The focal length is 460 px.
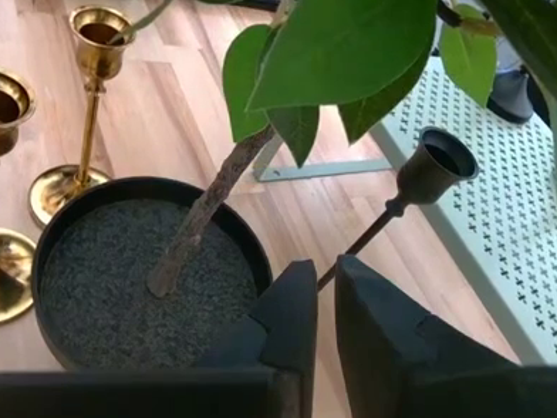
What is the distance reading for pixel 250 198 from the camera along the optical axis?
427 mm

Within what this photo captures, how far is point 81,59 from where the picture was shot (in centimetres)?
24.3

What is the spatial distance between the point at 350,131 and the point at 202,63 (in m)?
0.467

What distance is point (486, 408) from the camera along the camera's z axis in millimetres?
45

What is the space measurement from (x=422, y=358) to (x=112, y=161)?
0.365 m

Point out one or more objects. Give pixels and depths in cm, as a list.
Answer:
- plant pot (141,286): 24.2 cm

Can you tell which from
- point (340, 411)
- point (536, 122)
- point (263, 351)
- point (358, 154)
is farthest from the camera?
point (358, 154)

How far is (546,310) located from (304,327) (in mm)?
250

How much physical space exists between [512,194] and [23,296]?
0.338 metres

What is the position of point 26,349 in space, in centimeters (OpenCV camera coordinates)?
(-15.1, 8.4, 27.8)

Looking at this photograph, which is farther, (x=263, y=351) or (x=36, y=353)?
(x=36, y=353)

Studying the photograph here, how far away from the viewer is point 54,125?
38.0 centimetres

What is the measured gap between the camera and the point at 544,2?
2.78 inches

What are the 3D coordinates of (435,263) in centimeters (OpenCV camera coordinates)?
(16.6, 5.8, 48.6)

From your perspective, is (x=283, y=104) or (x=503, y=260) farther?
(x=503, y=260)

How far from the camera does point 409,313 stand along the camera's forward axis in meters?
0.074

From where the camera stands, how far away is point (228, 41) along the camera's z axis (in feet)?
1.846

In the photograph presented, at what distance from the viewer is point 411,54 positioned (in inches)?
2.76
